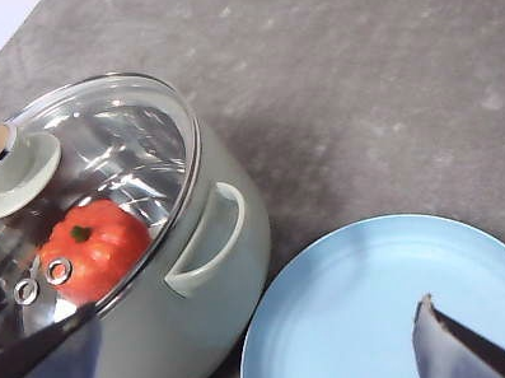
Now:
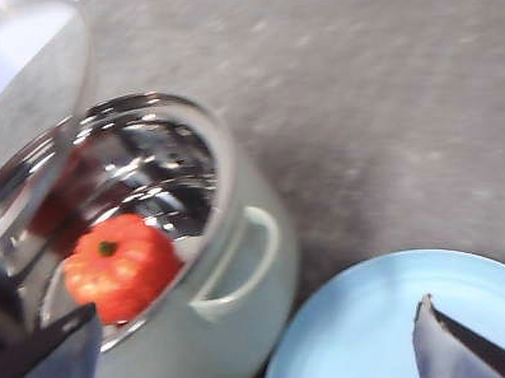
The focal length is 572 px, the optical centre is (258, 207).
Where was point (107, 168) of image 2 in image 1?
[80, 159]
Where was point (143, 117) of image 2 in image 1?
[111, 103]
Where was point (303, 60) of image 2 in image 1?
[269, 42]
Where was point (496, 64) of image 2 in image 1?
[454, 35]
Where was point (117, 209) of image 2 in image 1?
[91, 197]
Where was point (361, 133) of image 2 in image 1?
[328, 109]
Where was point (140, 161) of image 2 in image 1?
[113, 150]
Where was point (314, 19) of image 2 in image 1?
[279, 2]
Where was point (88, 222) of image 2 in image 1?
[64, 211]
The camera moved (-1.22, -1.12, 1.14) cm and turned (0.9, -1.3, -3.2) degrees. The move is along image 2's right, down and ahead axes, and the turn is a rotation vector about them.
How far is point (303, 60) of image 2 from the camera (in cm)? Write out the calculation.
In image 1: (269, 42)
Lens distortion: small
Corrected for the turn = (269, 42) rotated by (-0.9, 1.3, 3.2) degrees = (291, 53)
Disparity in x = 291 − 303 = -12 px
Pixels from centre = 291 − 258 = 33 px
Depth = (focal length × move right − pixels from centre × move ahead) / disparity = (572 × (-1.22) − 33 × 1.14) / (-12) = (-697.84 − 37.62) / (-12) = -735.46 / (-12) = 61.3 cm
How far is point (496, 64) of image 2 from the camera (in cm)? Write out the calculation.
In image 1: (454, 35)
Lens distortion: small
Corrected for the turn = (454, 35) rotated by (-0.9, 1.3, 3.2) degrees = (477, 55)
Disparity in x = 477 − 496 = -19 px
Pixels from centre = 477 − 258 = 219 px
Depth = (focal length × move right − pixels from centre × move ahead) / disparity = (572 × (-1.22) − 219 × 1.14) / (-19) = (-697.84 − 249.66) / (-19) = -947.5 / (-19) = 49.9 cm
